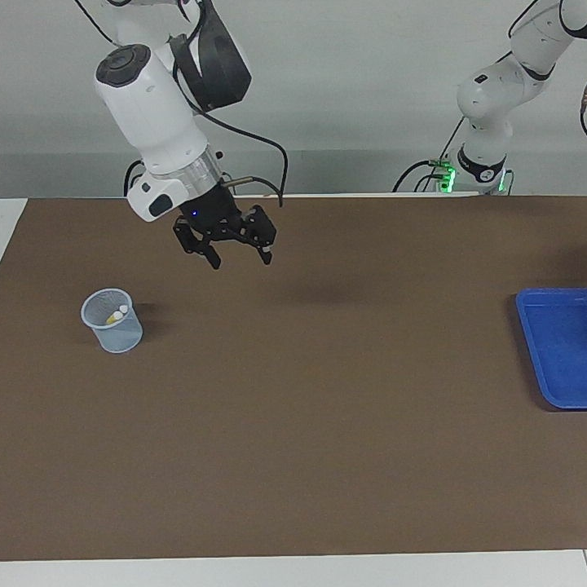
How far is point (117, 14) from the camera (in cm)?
97.1
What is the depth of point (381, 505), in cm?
82.8
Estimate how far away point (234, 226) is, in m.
0.74
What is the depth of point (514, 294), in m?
1.06
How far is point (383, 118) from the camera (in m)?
1.82
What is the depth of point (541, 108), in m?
1.80
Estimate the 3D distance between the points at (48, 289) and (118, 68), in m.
0.68
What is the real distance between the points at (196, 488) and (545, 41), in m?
1.06
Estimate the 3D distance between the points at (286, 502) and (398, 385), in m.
0.29
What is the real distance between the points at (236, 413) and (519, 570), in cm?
52.9
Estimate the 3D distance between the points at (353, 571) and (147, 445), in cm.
40.5
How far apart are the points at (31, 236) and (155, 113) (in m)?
0.75
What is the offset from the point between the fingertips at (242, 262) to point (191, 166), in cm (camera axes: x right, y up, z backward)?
-3.1, 11.0, 18.4
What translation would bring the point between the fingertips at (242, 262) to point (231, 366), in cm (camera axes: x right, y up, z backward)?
-5.0, -19.3, -15.0
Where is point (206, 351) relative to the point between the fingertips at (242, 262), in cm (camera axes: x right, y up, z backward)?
-10.2, -16.7, -16.9
